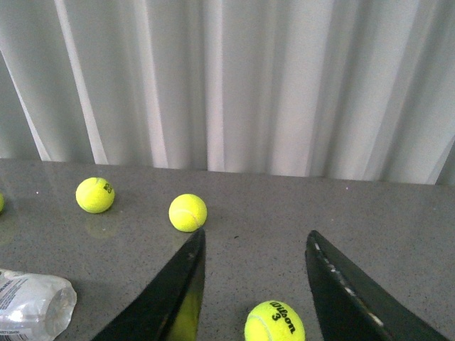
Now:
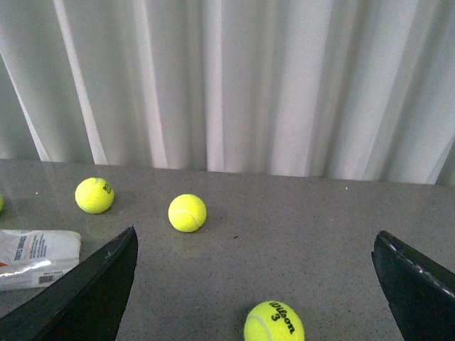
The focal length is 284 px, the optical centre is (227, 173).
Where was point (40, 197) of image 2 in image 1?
[40, 196]
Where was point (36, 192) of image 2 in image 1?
[37, 192]
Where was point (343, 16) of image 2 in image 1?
[344, 17]
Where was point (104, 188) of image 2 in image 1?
[104, 188]
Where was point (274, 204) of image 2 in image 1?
[274, 204]
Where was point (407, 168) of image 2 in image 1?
[407, 168]
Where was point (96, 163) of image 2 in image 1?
[96, 162]
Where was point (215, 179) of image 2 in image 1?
[215, 179]
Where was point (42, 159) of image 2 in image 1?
[42, 159]
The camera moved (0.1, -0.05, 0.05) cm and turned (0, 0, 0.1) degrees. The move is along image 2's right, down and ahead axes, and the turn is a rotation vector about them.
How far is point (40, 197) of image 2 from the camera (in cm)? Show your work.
Same point in image 1: (40, 196)
Lens distortion: small
Corrected for the turn = (40, 196) rotated by (0, 0, -0.1) degrees = (40, 196)
Disparity in y = 196 - 197 = -1 px, too small to triangulate
Estimated depth ≈ 59.6 cm
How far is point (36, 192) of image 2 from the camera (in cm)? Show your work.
Same point in image 1: (37, 192)
Lens distortion: small
Corrected for the turn = (37, 192) rotated by (0, 0, -0.1) degrees = (37, 192)
Disparity in x = 37 - 36 = 1 px, too small to triangulate
Estimated depth ≈ 60.8 cm
